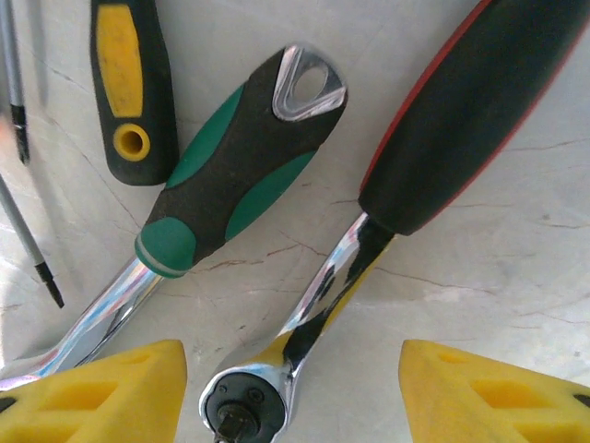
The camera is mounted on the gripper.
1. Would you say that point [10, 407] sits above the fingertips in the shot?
No.
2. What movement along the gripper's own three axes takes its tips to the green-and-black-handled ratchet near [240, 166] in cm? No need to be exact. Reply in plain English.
The green-and-black-handled ratchet near [240, 166] is 1 centimeter left, 5 centimeters up and 1 centimeter forward.
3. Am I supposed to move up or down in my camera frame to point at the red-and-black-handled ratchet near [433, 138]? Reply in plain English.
Up in the wrist-cam view.
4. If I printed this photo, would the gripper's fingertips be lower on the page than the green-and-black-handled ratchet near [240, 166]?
Yes.
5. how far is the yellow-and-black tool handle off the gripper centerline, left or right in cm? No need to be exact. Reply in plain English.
Estimate: 4 centimeters left.
